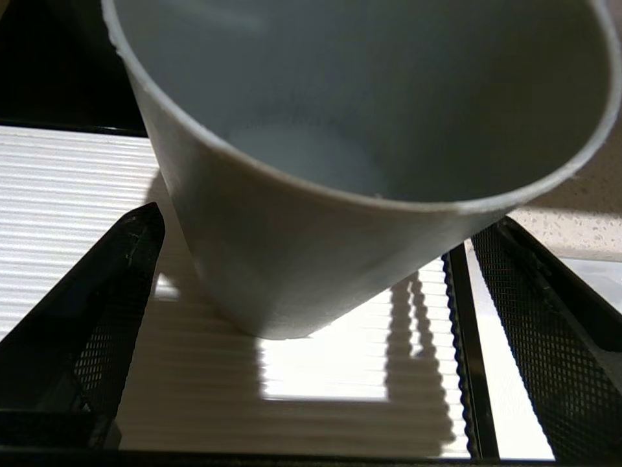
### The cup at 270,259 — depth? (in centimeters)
6.8

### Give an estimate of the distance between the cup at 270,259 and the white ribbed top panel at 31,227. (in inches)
4.9

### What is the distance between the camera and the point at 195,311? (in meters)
0.145

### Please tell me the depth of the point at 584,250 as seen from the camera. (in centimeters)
27.8

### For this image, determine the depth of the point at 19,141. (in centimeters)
16.3

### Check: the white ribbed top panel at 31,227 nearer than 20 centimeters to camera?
Yep

